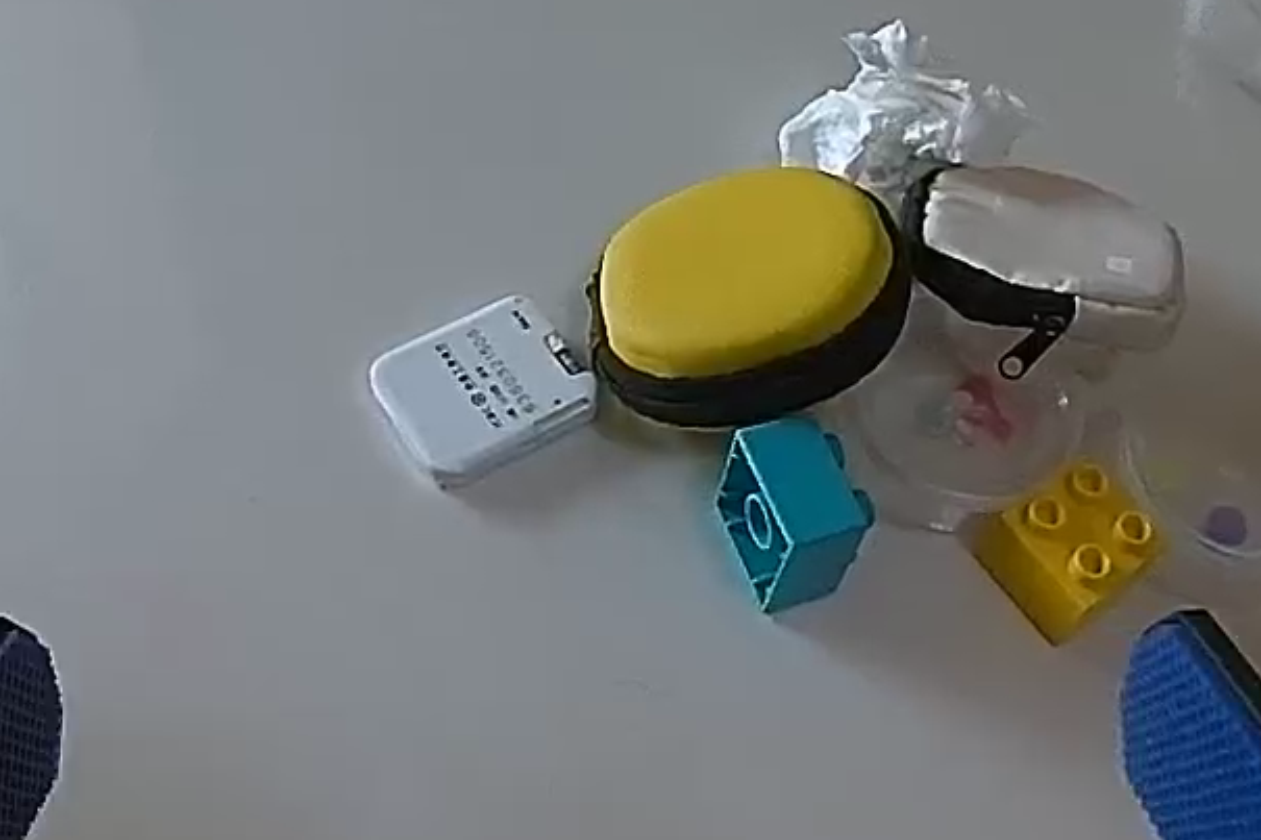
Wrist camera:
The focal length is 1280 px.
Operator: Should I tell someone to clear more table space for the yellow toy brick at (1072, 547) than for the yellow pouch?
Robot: No.
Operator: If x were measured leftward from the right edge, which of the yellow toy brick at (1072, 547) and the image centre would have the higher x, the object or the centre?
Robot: The centre.
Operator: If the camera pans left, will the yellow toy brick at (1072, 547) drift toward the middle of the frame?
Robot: No.
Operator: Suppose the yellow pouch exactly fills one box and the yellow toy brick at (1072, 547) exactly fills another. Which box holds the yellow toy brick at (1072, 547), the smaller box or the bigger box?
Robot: The smaller box.
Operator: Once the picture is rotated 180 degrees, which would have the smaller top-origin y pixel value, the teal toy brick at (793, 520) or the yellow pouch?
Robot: The teal toy brick.
